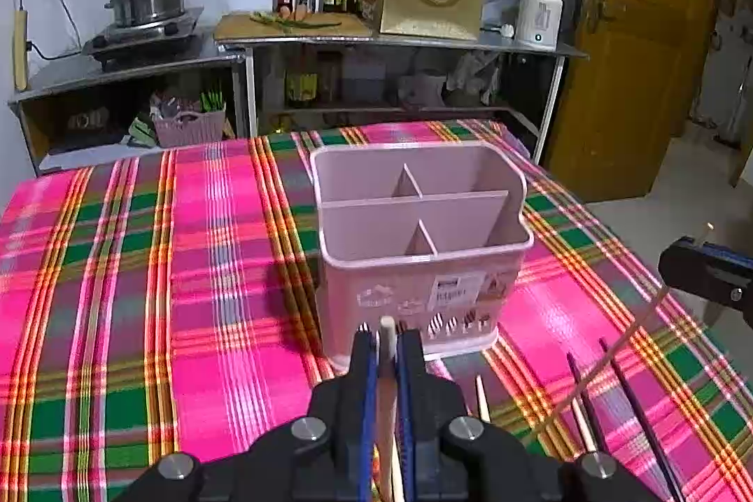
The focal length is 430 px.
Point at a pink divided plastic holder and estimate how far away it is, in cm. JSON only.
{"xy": [426, 239], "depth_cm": 29.5}
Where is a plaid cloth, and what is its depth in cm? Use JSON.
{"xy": [138, 318], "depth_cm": 33.4}
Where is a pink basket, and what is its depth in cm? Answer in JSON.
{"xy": [193, 128], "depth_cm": 111.8}
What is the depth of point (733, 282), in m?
0.121
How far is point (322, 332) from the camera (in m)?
0.344
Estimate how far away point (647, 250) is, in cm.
162.6
